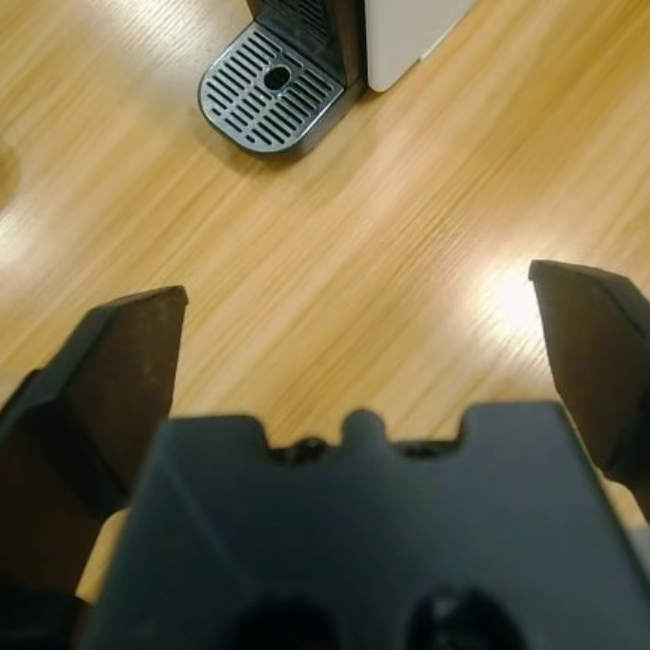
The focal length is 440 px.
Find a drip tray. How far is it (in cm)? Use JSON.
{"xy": [264, 95], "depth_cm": 29.4}
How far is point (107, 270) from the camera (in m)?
0.304
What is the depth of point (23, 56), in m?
0.332
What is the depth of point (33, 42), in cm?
33.4
